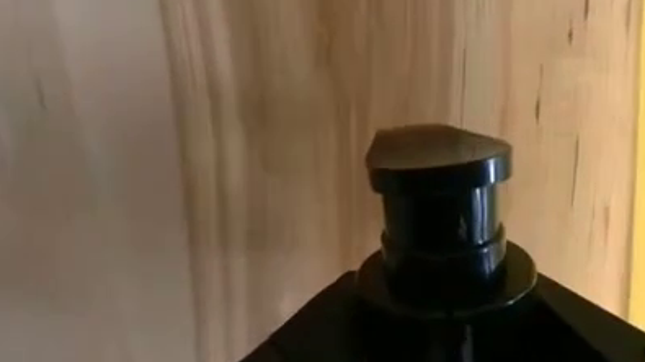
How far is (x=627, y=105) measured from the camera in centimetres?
12.9

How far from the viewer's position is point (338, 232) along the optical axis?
0.12 metres

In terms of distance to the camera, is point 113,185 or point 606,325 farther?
point 113,185

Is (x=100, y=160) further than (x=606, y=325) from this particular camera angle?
Yes

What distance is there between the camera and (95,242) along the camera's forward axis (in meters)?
0.11

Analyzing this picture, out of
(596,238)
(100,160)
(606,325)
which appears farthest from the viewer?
(596,238)

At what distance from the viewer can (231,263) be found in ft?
0.38

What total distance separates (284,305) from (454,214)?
59 mm

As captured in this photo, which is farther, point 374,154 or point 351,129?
point 351,129

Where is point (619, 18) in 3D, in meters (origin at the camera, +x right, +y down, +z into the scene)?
(0.073, -0.040, 0.121)

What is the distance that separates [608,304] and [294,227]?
100 mm

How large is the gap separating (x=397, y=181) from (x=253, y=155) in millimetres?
42

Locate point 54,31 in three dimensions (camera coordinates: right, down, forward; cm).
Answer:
(-4.5, -2.5, 9.8)

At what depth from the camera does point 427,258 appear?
0.261 feet

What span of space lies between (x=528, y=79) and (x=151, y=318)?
100 mm

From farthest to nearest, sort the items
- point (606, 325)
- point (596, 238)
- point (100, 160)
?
point (596, 238) > point (100, 160) > point (606, 325)

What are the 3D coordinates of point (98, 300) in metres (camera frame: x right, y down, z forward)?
(-0.045, 0.024, 0.113)

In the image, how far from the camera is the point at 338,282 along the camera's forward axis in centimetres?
9.9

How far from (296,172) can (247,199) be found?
0.01 m

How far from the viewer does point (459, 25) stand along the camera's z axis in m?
0.11

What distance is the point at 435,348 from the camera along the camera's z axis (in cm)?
7.9

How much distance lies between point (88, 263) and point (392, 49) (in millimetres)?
75

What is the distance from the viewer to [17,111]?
0.330 ft
